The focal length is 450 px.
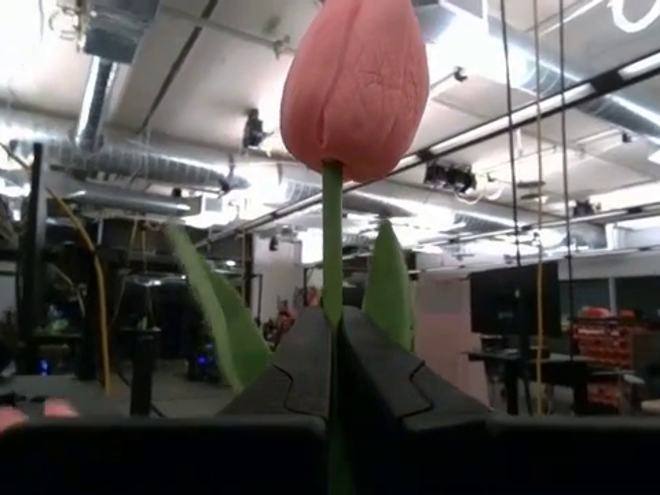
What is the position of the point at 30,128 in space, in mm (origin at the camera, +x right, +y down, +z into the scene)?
(-2595, -1032, 3629)

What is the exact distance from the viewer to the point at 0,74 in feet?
10.65

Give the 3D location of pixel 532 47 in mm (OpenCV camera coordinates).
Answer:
(1167, -1161, 2686)

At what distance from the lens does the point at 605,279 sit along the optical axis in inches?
204.15

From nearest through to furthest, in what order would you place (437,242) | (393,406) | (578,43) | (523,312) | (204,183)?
(393,406) → (523,312) → (578,43) → (204,183) → (437,242)

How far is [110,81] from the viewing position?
9.968ft

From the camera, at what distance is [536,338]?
237.0 cm

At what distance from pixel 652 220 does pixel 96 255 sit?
577.9 centimetres

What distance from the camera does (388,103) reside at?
0.10 meters

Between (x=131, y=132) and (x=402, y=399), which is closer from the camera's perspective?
(x=402, y=399)

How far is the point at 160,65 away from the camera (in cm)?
332.8

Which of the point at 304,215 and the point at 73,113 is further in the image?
the point at 304,215

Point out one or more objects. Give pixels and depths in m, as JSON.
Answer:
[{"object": "pink tulip", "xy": [356, 83], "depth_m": 0.101}]

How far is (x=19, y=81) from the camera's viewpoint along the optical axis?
3.35 meters

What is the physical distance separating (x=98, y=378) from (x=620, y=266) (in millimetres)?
5539

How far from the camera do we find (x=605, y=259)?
17.156 ft

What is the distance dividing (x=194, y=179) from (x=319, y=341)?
472.9cm

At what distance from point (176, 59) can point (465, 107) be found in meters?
2.40
